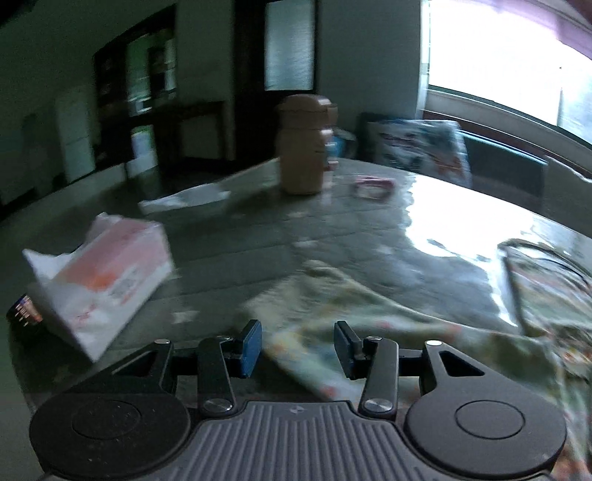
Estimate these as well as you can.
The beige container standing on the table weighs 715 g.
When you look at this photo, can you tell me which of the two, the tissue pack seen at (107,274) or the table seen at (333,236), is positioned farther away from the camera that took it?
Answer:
The table.
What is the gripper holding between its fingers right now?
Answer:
Nothing, it looks empty
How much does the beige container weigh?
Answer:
715 g
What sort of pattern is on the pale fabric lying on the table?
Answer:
A floral print
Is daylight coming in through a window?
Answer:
Yes, bright daylight is coming in through a window.
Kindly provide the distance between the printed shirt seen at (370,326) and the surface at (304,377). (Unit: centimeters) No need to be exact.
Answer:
6 cm.
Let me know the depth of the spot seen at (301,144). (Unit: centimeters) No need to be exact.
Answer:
38 cm.
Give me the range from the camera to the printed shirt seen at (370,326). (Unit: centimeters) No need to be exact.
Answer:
19 cm.
